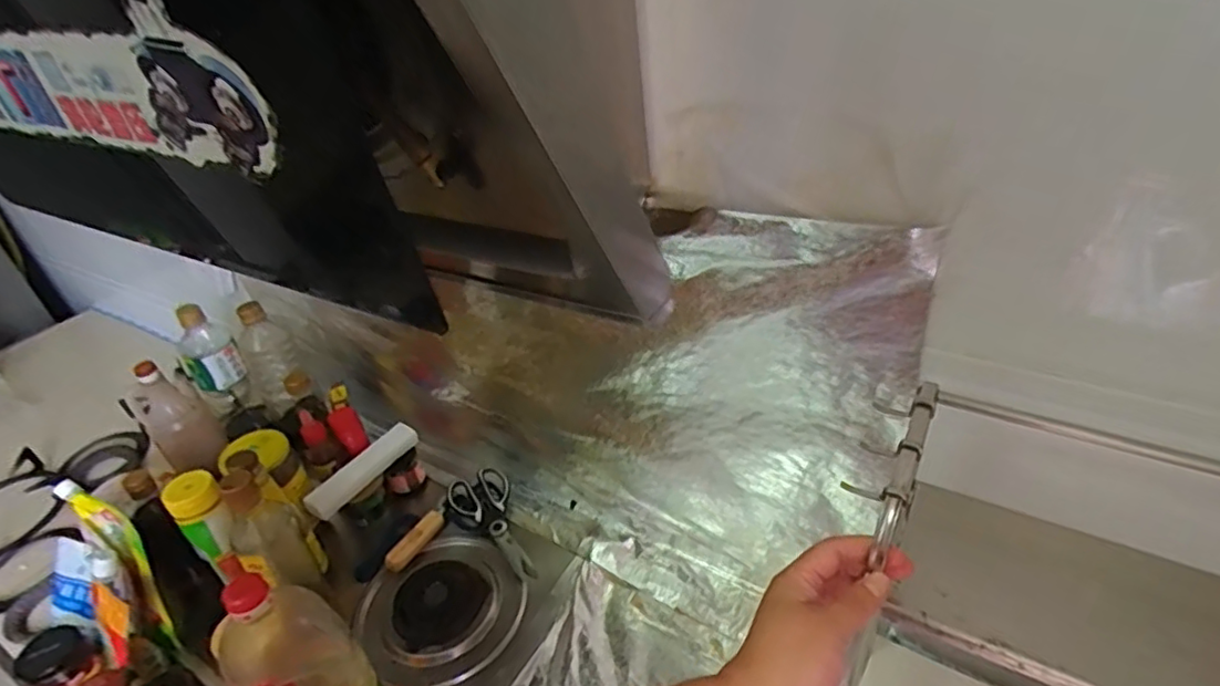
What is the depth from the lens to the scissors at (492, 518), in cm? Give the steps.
Edges: (488, 467), (523, 580)
Actual size across the line of sight ≈ 16.5 cm
Size in pixels = √((523 − 488)² + (580 − 467)²) = 118 px
Focal length ≈ 650 px
Depth = focal length × actual size ÷ size in pixels = 650 × 16.5 ÷ 118 = 90.9 cm
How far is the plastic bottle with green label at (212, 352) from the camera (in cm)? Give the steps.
Edges: (182, 304), (234, 411)
Actual size across the line of sight ≈ 18.8 cm
Size in pixels = √((234 − 182)² + (411 − 304)²) = 119 px
Depth = focal length × actual size ÷ size in pixels = 650 × 18.8 ÷ 119 = 102.7 cm
